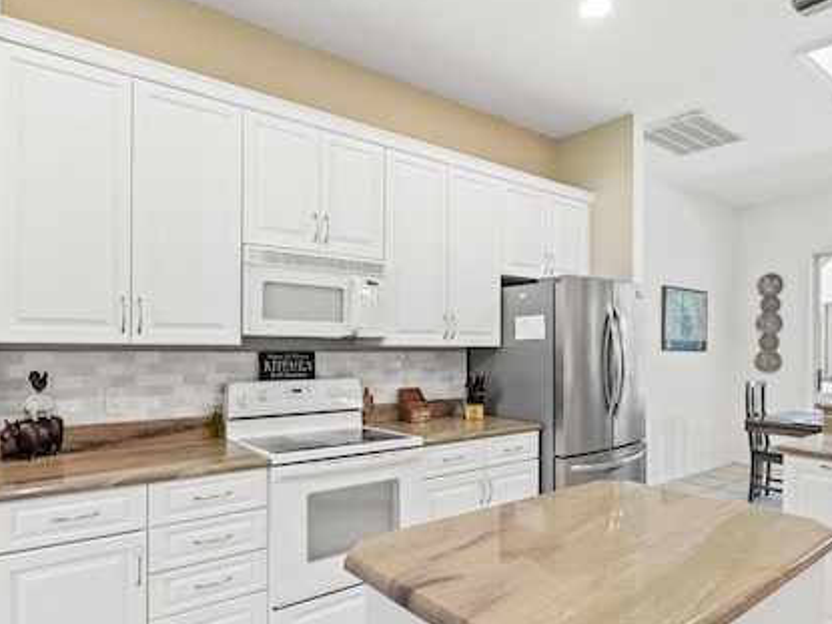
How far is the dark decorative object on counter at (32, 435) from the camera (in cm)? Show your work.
Edge pixels: (0, 441), (64, 434)
True size: about 24.7 cm
Size in the image = sqrt((64 - 0)^2 + (441 - 434)^2) = 64 px
Focal length: about 570 px
Distance = focal length * true size / size in the image = 570 * 24.7 / 64 = 220.0 cm
